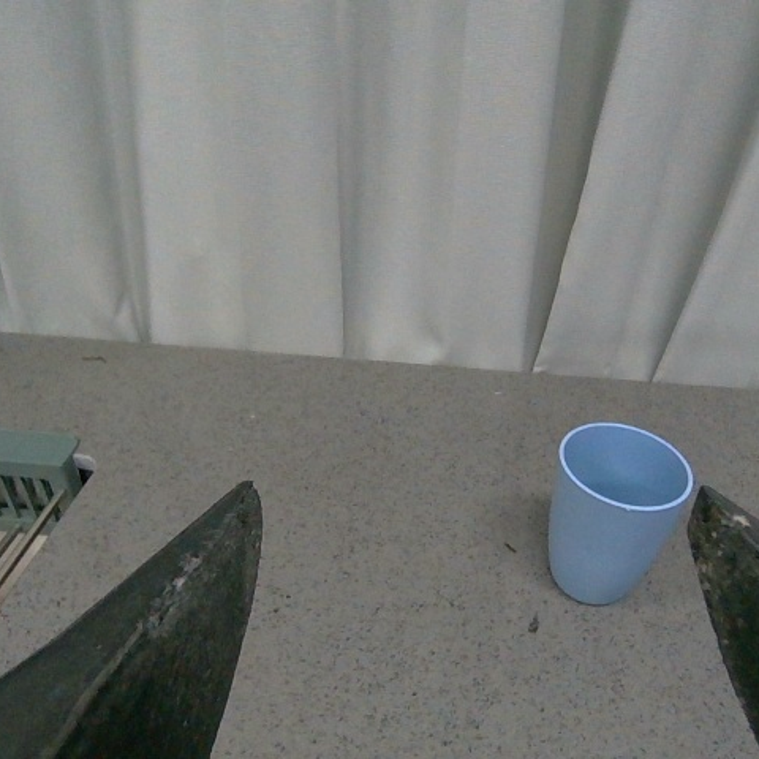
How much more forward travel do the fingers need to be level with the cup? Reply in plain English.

I'd say 25.9 centimetres.

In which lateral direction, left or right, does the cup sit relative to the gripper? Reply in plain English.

It's right for the cup.

